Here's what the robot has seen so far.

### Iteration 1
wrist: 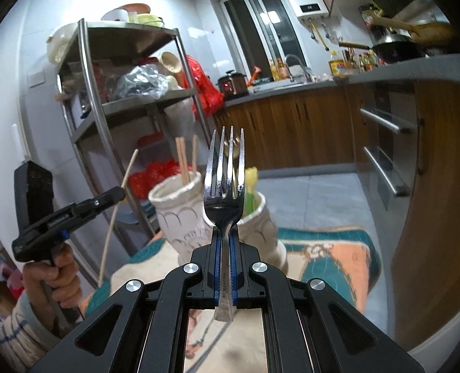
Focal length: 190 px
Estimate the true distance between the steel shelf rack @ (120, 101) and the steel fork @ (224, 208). 0.60 metres
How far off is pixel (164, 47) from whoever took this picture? 1.07 metres
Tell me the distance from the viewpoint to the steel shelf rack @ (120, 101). 0.49 metres
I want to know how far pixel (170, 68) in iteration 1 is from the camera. 1.12 metres

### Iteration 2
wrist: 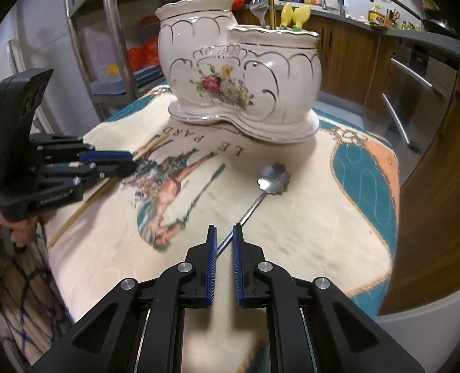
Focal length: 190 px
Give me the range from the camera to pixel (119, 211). 0.15 metres
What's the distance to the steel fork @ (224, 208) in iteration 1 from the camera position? 0.11 metres
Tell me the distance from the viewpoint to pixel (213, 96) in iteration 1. 1.39 metres

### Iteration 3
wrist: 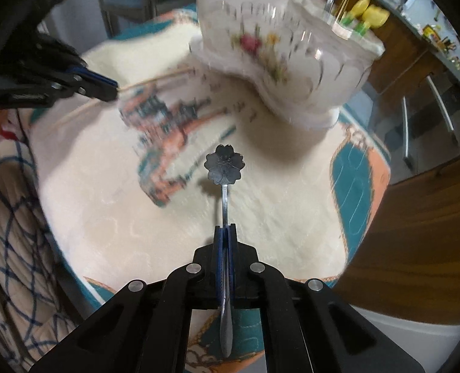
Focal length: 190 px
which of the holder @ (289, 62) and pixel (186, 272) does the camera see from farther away the holder @ (289, 62)
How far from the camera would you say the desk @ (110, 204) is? 0.13 metres
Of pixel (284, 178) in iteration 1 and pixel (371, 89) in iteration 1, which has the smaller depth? pixel (371, 89) in iteration 1
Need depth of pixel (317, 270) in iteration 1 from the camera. 0.22 metres
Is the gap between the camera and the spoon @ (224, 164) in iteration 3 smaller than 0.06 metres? no
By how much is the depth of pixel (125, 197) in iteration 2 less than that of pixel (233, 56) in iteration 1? 1.55 metres
